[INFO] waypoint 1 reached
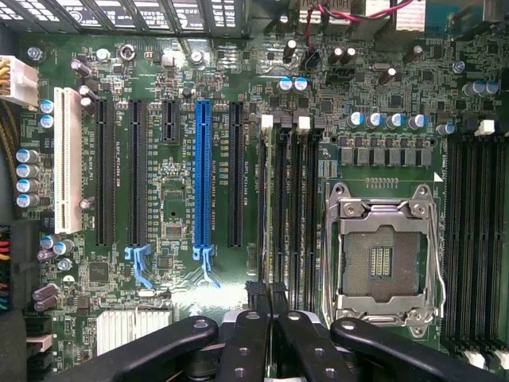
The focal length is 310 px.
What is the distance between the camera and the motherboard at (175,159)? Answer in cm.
It's roughly 20 centimetres from the lens.
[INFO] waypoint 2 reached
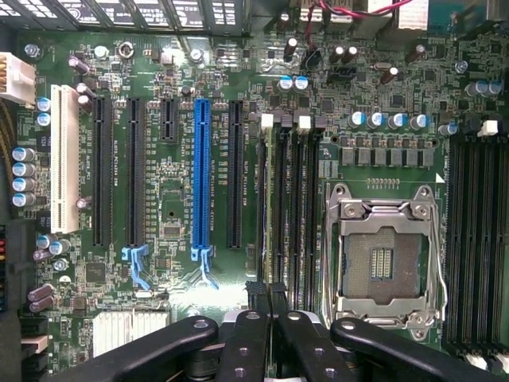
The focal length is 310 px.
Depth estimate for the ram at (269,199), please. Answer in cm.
Approximately 20 centimetres.
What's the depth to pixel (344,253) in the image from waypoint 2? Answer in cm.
Close to 20 centimetres.
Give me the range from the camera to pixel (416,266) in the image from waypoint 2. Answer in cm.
It's about 20 centimetres away.
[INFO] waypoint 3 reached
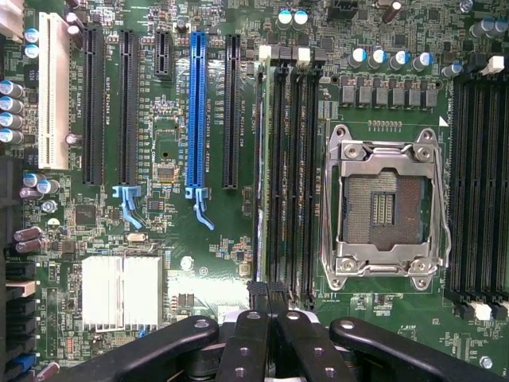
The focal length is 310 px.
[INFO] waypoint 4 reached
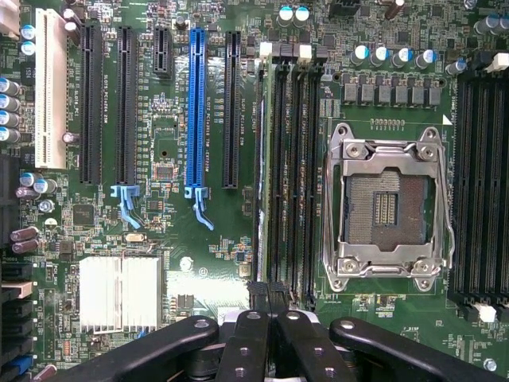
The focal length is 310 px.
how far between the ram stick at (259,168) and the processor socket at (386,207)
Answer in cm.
8 centimetres
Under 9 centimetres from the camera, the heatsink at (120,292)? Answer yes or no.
No.
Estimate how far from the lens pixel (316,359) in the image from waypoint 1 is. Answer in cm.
About 8 centimetres.
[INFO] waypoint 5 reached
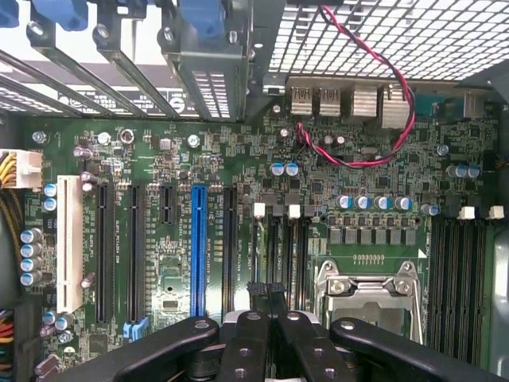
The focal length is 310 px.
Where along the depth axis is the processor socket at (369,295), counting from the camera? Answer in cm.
Its depth is about 21 centimetres.
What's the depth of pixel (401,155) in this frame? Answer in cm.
The depth is 22 centimetres.
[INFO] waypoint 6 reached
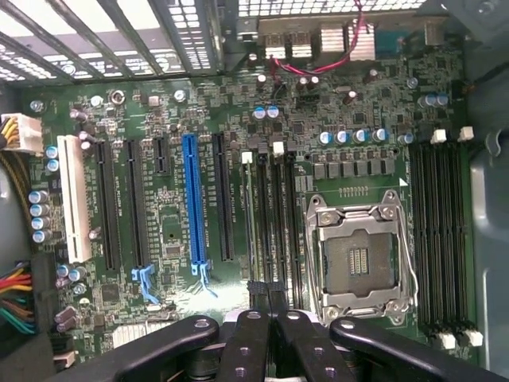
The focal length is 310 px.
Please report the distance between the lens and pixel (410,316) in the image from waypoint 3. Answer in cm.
Maybe 20 centimetres.
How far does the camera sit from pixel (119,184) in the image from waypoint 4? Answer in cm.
Pixel (119,184) in the image from waypoint 4 sits about 18 centimetres away.
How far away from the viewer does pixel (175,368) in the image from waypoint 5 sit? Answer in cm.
Roughly 9 centimetres from the viewpoint.
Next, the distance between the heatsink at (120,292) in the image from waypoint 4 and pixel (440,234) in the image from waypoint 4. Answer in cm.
The distance is about 20 centimetres.
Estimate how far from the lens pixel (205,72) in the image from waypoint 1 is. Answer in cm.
It's roughly 20 centimetres from the lens.
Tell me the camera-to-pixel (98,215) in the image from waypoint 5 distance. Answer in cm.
The depth is 20 centimetres.
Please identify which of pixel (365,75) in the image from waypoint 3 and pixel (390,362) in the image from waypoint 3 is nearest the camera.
Should be pixel (390,362) in the image from waypoint 3.
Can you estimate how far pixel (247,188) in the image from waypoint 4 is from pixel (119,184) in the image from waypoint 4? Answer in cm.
I'd say 7 centimetres.
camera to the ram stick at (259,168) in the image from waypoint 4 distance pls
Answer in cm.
Its depth is about 19 centimetres.
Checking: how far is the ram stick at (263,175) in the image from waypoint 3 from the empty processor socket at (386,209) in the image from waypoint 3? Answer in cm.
Approximately 8 centimetres.
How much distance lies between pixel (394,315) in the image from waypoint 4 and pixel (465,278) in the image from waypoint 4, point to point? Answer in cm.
Around 5 centimetres, point to point.
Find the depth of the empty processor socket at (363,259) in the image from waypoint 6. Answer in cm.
Roughly 23 centimetres from the viewpoint.
